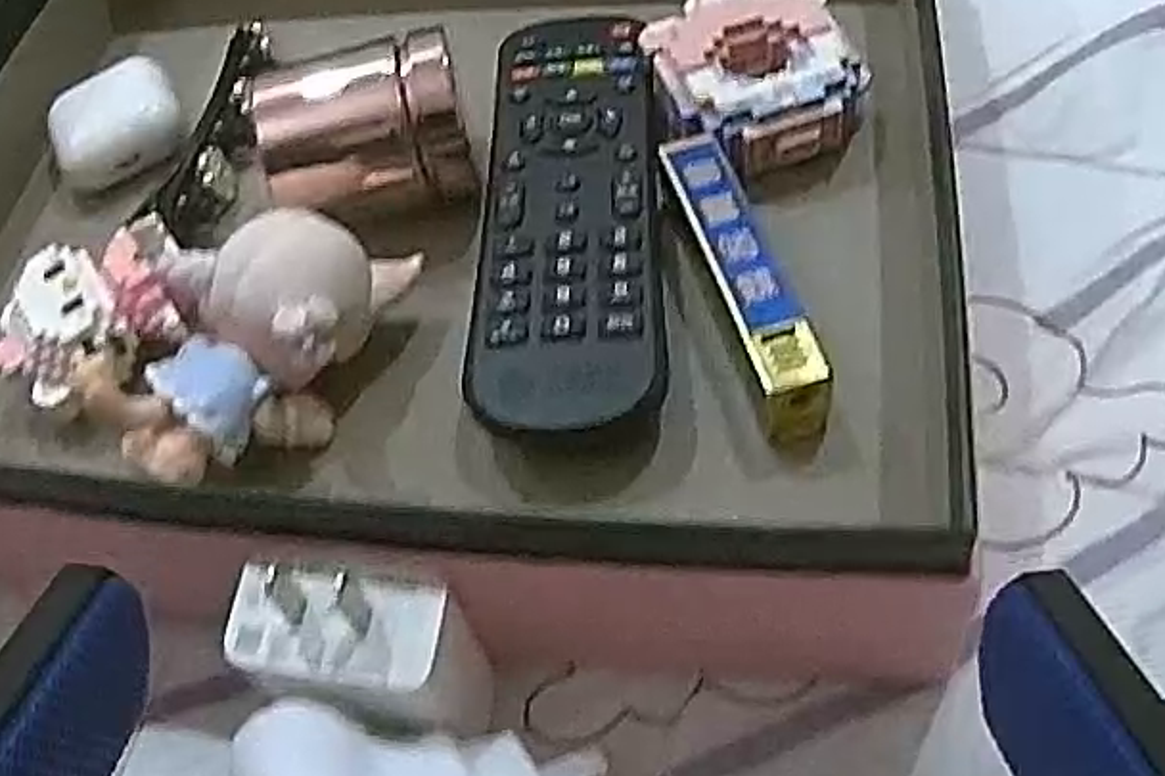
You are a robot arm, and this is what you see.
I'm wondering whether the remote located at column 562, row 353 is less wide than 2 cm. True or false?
false
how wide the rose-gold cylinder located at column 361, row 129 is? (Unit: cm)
5.2 cm
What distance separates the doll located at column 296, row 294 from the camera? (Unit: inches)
10.3 in
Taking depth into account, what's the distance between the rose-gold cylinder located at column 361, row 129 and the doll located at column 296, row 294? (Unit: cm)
5.0 cm
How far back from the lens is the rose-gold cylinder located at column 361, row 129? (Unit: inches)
11.4 in
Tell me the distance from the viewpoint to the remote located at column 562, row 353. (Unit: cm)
25.8 cm
